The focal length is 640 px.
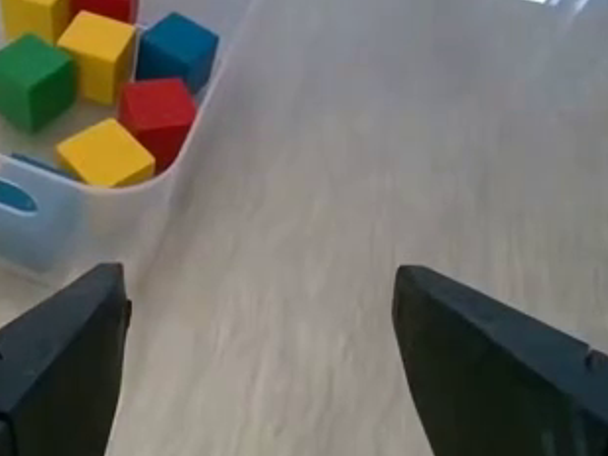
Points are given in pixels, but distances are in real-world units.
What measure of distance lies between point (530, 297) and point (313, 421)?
0.12 metres

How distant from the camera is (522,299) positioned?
30.7cm

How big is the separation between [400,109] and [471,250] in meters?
0.09

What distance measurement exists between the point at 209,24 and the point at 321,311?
178 millimetres

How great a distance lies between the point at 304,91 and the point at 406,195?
0.08 metres

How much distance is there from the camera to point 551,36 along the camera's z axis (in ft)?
1.48

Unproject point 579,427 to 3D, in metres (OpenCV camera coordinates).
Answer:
(0.026, 0.019, 0.068)

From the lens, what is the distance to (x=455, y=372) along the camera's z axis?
0.09 meters

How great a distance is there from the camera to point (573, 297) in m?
0.32

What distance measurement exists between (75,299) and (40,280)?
17.1cm

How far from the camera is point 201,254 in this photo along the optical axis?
27.3 cm

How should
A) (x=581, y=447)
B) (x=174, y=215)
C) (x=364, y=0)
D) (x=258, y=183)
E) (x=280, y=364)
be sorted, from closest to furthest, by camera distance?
(x=581, y=447)
(x=280, y=364)
(x=174, y=215)
(x=258, y=183)
(x=364, y=0)

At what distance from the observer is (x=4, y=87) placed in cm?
26.1

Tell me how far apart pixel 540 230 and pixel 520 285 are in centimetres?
4.0

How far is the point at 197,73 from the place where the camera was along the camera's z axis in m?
0.31

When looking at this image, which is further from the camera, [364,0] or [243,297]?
[364,0]

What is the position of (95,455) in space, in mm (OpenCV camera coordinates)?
(-29, 31, 86)

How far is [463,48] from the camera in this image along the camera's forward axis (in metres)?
0.42

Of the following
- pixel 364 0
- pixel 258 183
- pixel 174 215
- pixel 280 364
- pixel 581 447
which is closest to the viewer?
pixel 581 447

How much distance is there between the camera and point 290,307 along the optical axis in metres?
0.27

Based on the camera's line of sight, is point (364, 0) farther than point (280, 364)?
Yes

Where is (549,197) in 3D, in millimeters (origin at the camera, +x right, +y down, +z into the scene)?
(123, -16, 353)

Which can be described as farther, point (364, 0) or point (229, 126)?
point (364, 0)
